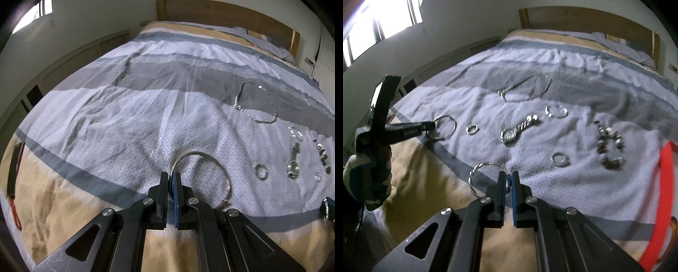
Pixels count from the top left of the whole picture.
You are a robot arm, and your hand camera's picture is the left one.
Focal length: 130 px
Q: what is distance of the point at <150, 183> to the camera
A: 5.0 inches
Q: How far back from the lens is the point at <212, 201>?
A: 4.5 inches
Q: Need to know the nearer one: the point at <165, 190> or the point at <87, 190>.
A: The point at <165, 190>
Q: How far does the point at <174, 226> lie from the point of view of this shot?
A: 4.0 inches
